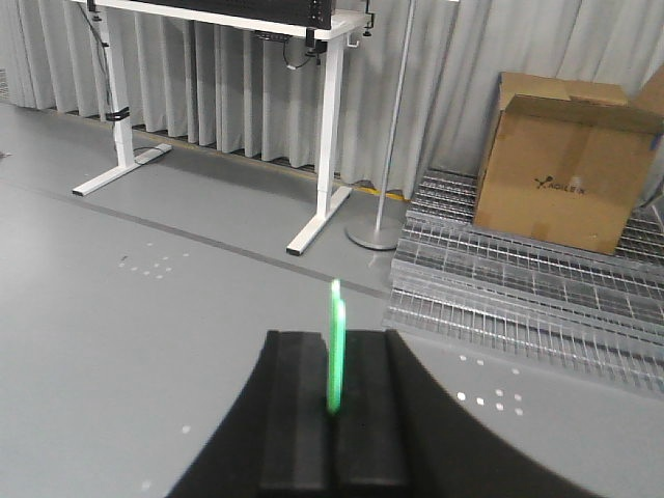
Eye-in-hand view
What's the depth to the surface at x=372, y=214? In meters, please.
Roughly 2.360 m.
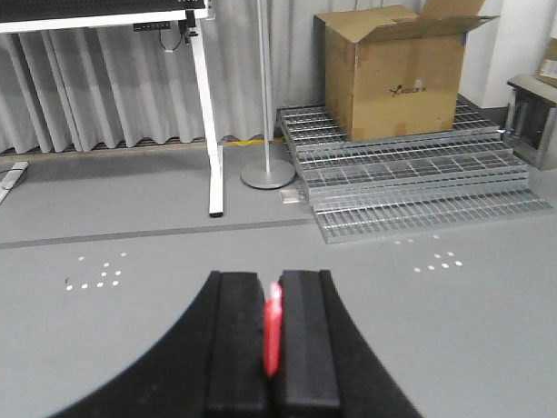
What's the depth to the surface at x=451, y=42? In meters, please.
Roughly 1.856 m.
